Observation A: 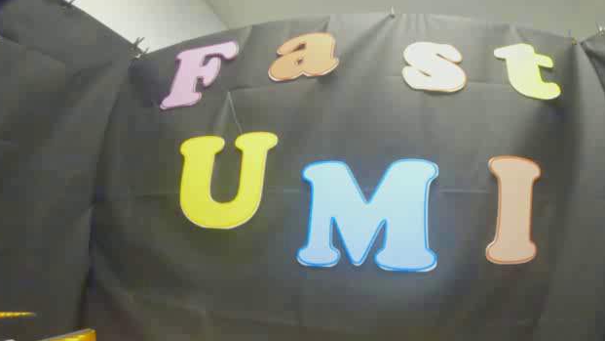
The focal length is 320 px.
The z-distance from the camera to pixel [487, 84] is 76.8 cm.
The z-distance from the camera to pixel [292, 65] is 92.1 cm.
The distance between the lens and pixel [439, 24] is 87.0 cm.
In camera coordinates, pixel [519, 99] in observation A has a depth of 73.6 cm.
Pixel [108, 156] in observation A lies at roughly 96.6 cm from the camera.
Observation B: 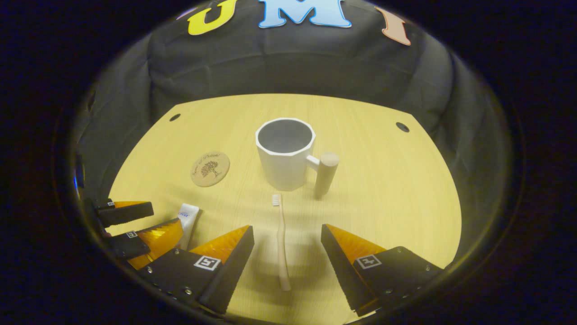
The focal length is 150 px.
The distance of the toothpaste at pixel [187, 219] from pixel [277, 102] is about 46.0 cm.
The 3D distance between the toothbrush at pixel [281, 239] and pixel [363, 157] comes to 24.8 cm.
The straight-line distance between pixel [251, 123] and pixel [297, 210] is 29.0 cm.
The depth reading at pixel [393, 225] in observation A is 70.8 cm.
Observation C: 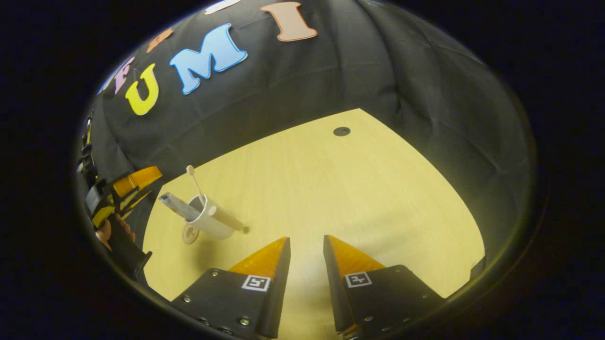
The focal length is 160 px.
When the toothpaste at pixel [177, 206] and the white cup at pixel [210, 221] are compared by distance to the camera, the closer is the toothpaste.
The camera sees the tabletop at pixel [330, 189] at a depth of 30.9 cm.
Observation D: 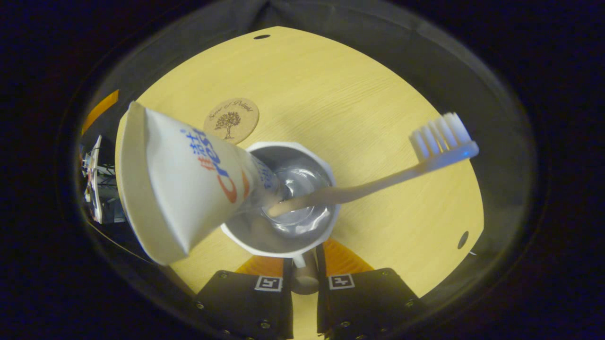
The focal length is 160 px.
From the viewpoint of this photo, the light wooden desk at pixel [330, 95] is 21.8 cm away.
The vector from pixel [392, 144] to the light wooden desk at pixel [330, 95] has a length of 13.6 cm.
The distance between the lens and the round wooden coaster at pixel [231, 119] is 20.2 cm.
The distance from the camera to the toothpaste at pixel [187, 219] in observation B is 18.3 cm.
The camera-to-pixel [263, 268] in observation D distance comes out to 7.9 cm.
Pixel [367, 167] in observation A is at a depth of 76.7 cm.
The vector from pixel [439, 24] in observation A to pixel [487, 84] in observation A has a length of 30.3 cm.
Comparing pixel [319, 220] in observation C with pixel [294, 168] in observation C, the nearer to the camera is pixel [319, 220] in observation C.
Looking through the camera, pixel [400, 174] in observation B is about 25.8 cm away.
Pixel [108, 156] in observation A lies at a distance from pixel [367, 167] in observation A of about 87.6 cm.
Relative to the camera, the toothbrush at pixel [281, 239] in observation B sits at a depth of 19.3 cm.
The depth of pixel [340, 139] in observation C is 42.9 cm.
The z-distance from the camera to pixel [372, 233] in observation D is 17.9 cm.
